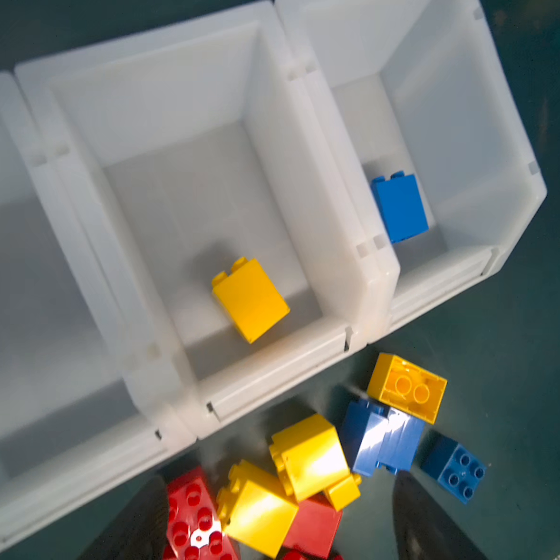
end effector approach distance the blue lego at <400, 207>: 15.8 cm
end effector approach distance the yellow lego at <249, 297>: 11.2 cm
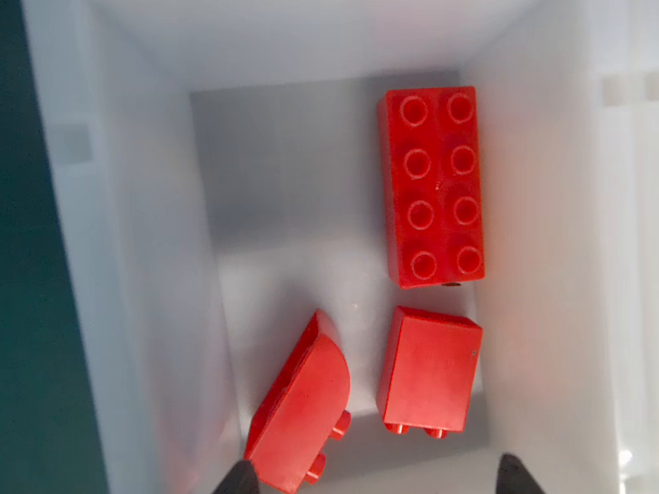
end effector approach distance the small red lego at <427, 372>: 5.8 cm
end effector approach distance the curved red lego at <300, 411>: 4.0 cm
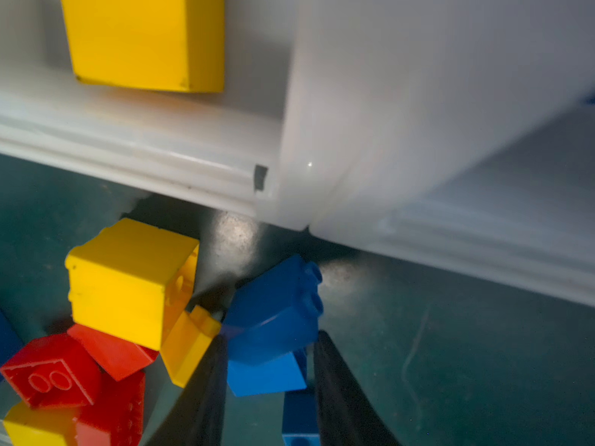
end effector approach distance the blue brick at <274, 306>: 0.7 cm
